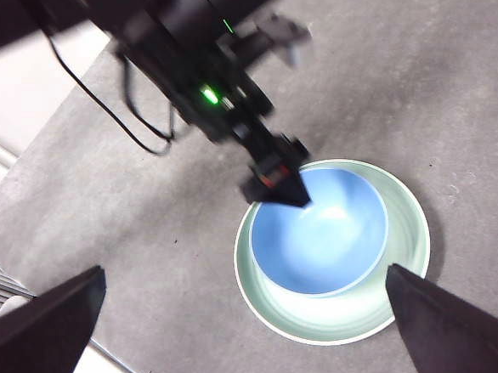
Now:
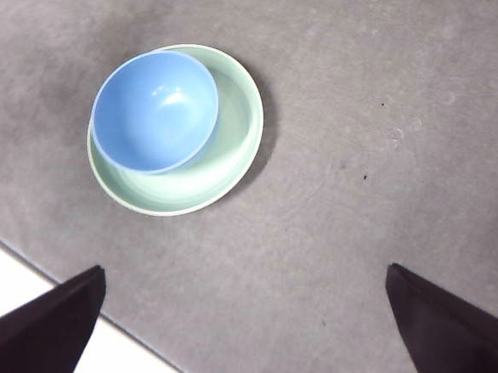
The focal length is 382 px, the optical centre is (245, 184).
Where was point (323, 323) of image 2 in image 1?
out of view
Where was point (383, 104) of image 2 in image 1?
[431, 165]
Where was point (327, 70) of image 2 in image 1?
[370, 144]
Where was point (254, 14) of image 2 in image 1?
[298, 112]
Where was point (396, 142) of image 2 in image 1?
[452, 197]
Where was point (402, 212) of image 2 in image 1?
[475, 267]
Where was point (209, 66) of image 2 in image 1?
hidden
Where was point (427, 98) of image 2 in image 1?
[475, 152]
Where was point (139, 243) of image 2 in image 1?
[210, 327]
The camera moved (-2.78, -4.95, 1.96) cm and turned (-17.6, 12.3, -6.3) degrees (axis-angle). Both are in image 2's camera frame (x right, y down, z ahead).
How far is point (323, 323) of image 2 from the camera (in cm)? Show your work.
Match in image 1: out of view, so can't triangulate
Depth ≈ 36.2 cm
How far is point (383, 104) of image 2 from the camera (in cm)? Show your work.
Match in image 1: (431, 165)
Lens distortion: small
With the camera's turn undone = (431, 165) rotated by (17.6, -12.3, 6.3) degrees = (352, 64)
Parallax in y = 64 - 104 = -40 px
Pixels from centre = 64 - 184 = -120 px
Depth = (focal length · move down - pixels from centre · move ahead) / parallax = (382 · (-4.95) - (-120) · 1.96) / (-40) = (-1890.9 - (-235.2)) / (-40) = -1655.7 / (-40) = 41.4 cm
